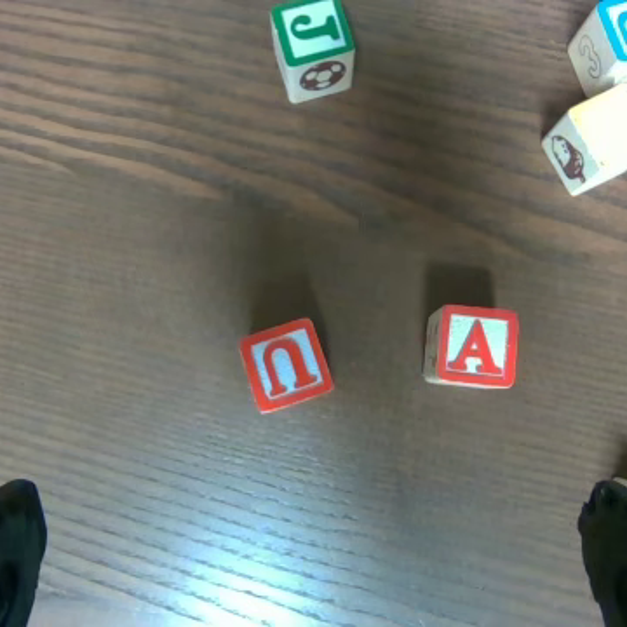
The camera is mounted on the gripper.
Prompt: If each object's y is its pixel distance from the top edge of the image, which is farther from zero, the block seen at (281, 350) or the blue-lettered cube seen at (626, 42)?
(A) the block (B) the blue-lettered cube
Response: (A) the block

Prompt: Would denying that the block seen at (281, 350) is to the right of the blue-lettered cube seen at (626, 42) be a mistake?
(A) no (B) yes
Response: (A) no

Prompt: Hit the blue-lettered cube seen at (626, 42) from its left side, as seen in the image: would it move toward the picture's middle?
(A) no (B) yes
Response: (A) no

